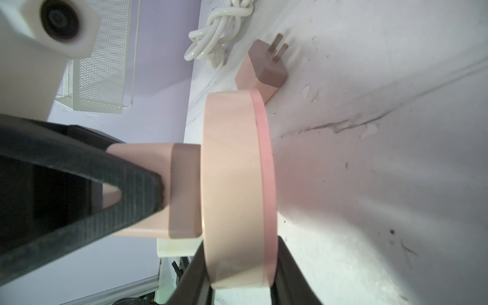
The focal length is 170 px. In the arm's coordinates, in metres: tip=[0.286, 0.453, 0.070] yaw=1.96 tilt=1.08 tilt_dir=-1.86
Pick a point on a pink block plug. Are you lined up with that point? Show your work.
Pink block plug: pixel (182, 190)
Where the gripper would land if it went straight down: (306, 228)
Offset right in the image ≈ -0.003 m
Offset up in the image ≈ 0.029 m
Image right, in the arm's axes = (cos(yaw), sin(yaw)) = (cos(1.96), sin(1.96)) = (-0.379, 0.925)
Image up, in the arm's axes = (-sin(yaw), cos(yaw)) = (-0.925, -0.379)
Move = offset right × image right + offset up × image up = -0.003 × (-0.379, 0.925) + 0.029 × (-0.925, -0.379) = (-0.026, -0.014) m
New position = tip + move = (0.286, 0.453) + (-0.026, -0.014) = (0.260, 0.439) m
Distance to move = √((-0.026)² + (-0.014)²) = 0.030 m
Lined up (within 0.02 m)? 0.030 ≥ 0.02, so no
